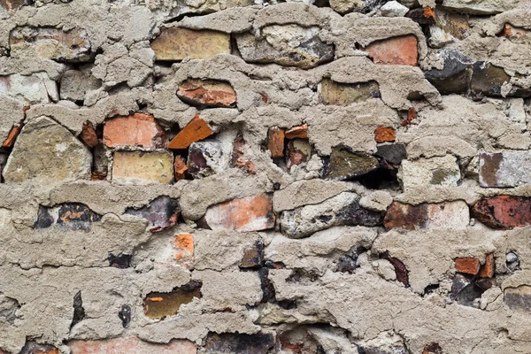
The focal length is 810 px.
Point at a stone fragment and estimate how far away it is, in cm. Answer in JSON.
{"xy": [327, 216], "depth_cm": 194.6}
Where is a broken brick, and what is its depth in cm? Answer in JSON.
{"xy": [242, 214], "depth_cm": 196.3}
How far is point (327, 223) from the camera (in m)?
1.949
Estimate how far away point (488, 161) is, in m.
1.928
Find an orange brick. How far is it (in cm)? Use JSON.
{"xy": [134, 132], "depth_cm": 198.4}
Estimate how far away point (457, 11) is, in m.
2.024
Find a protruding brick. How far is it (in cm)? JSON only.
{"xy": [427, 216], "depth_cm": 192.4}
